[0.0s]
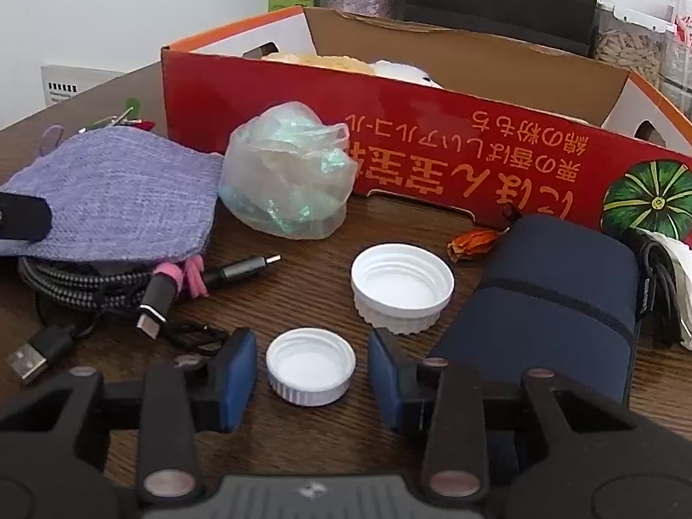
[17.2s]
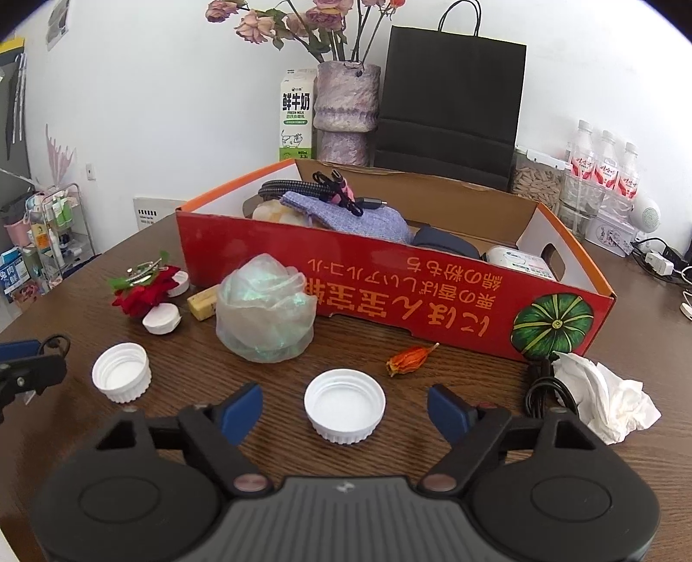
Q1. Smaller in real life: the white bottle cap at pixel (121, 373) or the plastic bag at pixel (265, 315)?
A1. white bottle cap

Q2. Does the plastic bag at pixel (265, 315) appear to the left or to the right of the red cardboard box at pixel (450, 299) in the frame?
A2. left

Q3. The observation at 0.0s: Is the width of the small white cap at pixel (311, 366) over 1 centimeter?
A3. yes

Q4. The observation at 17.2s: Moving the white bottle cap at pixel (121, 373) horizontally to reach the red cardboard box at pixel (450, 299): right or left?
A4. right

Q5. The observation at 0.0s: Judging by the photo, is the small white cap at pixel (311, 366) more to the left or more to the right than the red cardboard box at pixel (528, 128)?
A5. left

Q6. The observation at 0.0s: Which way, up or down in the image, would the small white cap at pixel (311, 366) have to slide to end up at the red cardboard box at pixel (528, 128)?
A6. up

